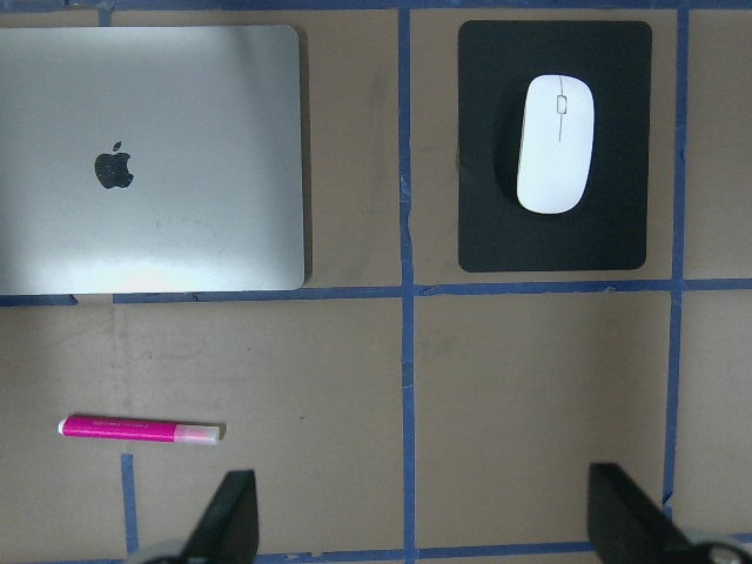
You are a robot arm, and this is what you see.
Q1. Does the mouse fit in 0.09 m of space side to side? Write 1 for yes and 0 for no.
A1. 1

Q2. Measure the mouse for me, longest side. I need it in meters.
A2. It's 0.112 m long.

